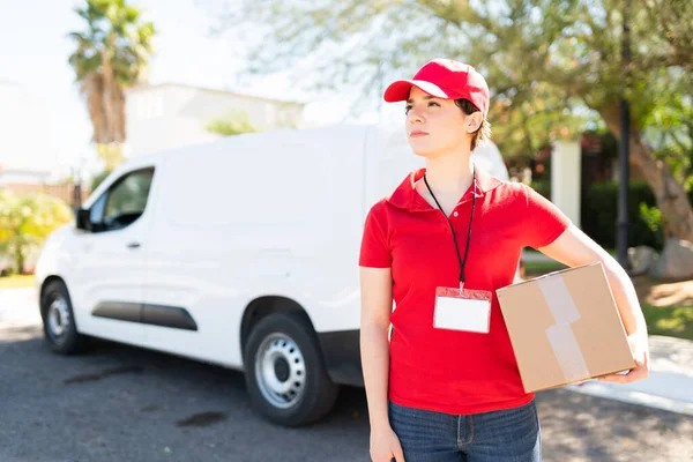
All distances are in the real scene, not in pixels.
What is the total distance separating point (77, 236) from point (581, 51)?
6.42 meters

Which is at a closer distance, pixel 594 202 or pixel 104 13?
pixel 594 202

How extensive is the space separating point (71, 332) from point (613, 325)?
5925mm

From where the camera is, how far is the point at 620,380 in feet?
5.98

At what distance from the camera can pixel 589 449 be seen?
426 cm

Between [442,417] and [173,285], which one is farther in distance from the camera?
[173,285]

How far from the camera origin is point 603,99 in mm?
8344

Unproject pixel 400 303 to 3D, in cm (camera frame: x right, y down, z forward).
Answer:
(16, 21, 194)

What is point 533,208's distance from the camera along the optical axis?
76.3 inches

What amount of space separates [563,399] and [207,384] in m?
2.97

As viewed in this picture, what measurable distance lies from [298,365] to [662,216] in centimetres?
872

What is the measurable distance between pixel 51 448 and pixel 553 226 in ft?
11.9

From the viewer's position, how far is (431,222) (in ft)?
6.22

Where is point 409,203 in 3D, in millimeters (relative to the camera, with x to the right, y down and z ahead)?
(181, -78, 1927)

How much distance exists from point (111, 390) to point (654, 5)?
6.38 m

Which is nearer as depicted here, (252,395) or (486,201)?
(486,201)

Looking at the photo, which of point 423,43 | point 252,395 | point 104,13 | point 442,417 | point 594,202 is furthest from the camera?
point 104,13

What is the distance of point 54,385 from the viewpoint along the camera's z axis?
5.66 m

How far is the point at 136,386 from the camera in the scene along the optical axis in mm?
5695

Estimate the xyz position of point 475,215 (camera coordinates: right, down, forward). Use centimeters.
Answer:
(37, -4, 191)

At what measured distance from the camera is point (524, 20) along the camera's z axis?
766 cm

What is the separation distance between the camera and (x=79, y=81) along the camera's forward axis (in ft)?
99.5

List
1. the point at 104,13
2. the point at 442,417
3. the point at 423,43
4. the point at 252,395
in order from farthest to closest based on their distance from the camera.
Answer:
the point at 104,13 > the point at 423,43 > the point at 252,395 > the point at 442,417
